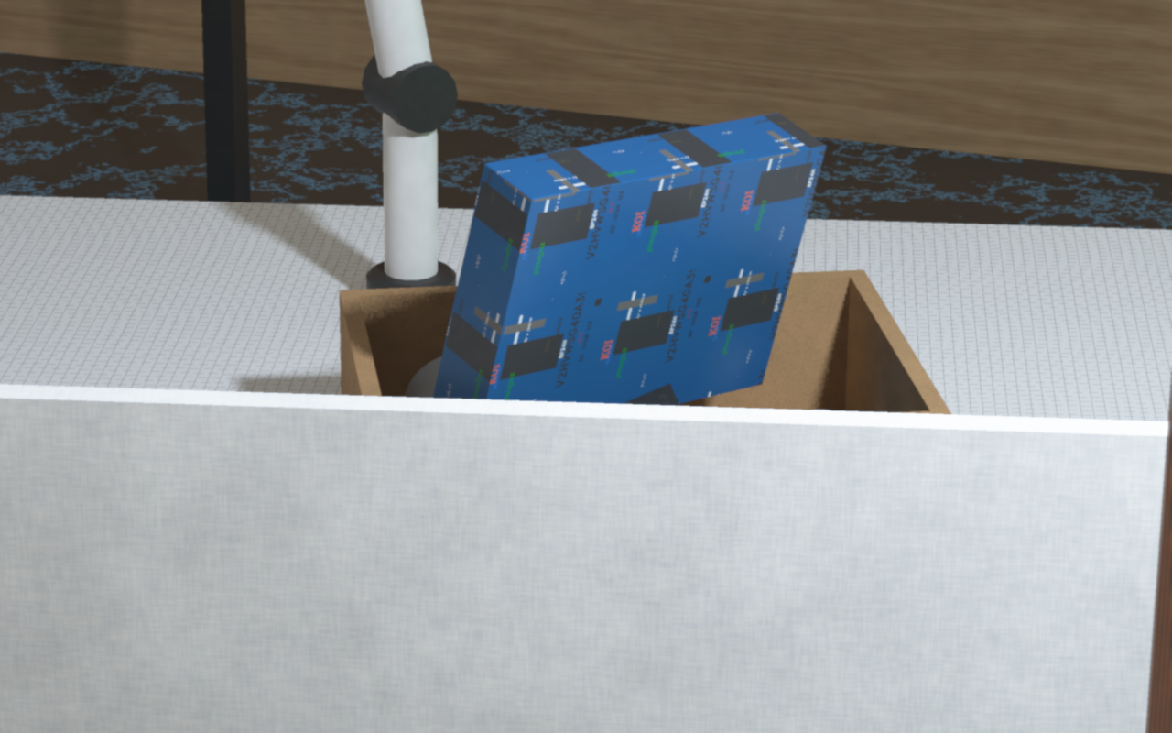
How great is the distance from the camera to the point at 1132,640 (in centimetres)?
204.6

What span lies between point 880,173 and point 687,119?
373 mm

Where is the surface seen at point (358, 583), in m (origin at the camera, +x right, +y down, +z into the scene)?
(-0.128, 0.122, 2.064)

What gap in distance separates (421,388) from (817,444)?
0.68m

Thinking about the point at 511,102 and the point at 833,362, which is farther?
the point at 511,102

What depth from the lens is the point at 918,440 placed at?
201.1cm

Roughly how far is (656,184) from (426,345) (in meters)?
0.32

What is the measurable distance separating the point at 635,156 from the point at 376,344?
1.060 feet

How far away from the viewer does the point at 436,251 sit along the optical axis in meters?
3.02

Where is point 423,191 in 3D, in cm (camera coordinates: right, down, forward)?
(-13.2, -14.3, 298.8)

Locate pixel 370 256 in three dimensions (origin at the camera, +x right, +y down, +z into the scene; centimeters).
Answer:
(-18.6, -9.5, 317.0)

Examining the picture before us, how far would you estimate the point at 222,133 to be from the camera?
4999 millimetres

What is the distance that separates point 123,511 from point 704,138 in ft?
2.17

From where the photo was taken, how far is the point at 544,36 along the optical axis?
18.929 feet

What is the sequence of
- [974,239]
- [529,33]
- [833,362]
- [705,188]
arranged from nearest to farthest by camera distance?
[705,188]
[833,362]
[974,239]
[529,33]

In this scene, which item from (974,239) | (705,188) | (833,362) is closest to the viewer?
(705,188)

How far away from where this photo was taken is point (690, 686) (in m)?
2.07

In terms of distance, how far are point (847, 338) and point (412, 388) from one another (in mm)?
352

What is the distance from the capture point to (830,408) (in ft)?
9.24

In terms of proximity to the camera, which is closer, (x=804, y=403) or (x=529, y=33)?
(x=804, y=403)

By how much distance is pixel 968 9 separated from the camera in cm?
554.2

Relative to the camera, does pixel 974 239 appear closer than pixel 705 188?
No

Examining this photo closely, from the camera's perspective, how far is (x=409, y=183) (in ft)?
9.78
